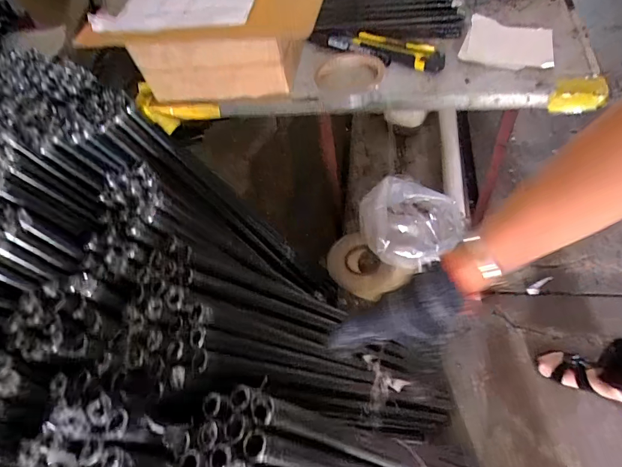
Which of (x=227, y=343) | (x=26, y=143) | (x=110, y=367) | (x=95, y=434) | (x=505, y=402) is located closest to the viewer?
(x=95, y=434)

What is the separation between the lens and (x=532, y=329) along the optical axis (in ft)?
3.645

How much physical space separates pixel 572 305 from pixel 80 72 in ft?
4.226

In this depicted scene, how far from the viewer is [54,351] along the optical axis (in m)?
0.441

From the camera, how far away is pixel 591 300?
1.126 metres

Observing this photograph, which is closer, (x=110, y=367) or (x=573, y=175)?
(x=573, y=175)

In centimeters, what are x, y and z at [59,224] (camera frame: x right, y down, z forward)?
(-32.7, -1.2, 53.1)

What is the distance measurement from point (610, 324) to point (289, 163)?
99.4 cm

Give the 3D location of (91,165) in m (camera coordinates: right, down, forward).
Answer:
(-0.313, -0.097, 0.580)

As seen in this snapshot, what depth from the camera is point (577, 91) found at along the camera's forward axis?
1.492 feet

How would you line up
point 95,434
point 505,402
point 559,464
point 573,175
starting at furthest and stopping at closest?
point 505,402, point 559,464, point 95,434, point 573,175

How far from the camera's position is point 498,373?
42.50 inches

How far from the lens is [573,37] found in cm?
50.7

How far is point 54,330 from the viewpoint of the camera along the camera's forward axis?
45.6cm

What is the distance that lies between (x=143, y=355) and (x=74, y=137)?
30.3 centimetres

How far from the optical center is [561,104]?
1.550ft

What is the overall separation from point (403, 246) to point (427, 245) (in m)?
0.060

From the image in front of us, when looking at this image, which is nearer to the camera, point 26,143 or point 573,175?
point 573,175

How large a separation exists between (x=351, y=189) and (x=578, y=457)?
86.2 centimetres

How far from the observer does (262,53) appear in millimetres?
487

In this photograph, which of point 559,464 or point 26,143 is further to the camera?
point 559,464

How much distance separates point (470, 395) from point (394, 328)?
82.2 cm

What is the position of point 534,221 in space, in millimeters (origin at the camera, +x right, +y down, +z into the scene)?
(203, -11, 357)
